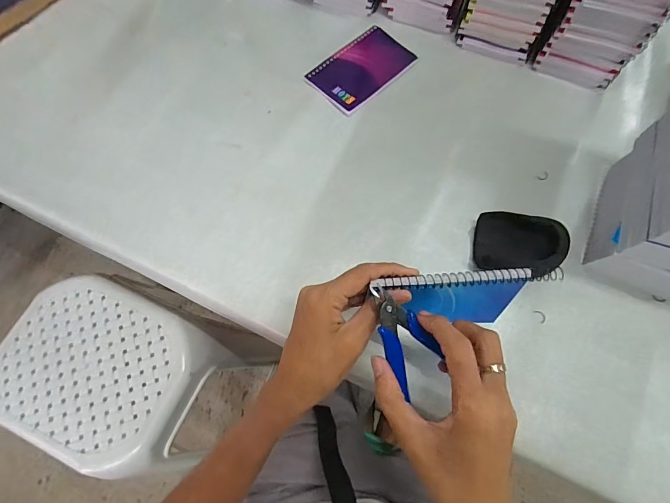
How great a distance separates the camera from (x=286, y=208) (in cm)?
40.1

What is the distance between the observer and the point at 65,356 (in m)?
0.60

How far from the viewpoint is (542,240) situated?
14.17 inches

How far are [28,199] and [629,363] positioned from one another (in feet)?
2.12

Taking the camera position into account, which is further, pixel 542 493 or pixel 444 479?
pixel 542 493

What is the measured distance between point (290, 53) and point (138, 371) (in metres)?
0.54

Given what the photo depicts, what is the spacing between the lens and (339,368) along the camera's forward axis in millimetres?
273

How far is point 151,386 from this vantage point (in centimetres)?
58.0

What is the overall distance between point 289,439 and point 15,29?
70.4 centimetres

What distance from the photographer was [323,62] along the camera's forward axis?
47.6 centimetres

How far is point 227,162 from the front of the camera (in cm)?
43.2

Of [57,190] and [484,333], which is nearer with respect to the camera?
[484,333]

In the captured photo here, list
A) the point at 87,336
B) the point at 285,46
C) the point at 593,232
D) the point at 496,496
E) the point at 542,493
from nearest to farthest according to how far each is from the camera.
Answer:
the point at 496,496 → the point at 593,232 → the point at 285,46 → the point at 87,336 → the point at 542,493

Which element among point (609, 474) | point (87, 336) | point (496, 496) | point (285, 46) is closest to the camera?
point (496, 496)

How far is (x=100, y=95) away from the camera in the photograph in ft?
1.55

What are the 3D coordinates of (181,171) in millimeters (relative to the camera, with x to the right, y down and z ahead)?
(-183, -95, 432)

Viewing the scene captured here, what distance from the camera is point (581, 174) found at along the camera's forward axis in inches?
16.28

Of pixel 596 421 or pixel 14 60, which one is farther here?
pixel 14 60

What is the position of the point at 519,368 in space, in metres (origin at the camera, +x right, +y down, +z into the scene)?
(0.173, 0.110, 0.339)

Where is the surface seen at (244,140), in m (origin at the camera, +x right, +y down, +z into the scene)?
(-0.110, -0.135, 0.442)

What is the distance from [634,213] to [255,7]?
0.54 m

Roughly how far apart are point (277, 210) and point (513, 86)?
356mm

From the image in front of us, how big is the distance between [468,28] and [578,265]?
12.91 inches
